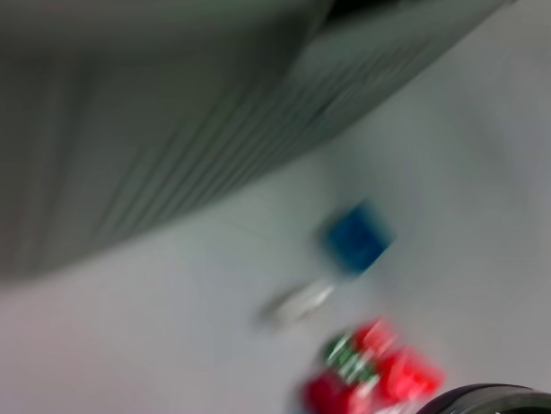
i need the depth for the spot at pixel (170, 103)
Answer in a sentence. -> That's 148 millimetres.
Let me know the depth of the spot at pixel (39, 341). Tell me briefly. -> Maybe 236 millimetres.
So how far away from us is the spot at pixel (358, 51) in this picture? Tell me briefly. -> Depth: 202 millimetres.
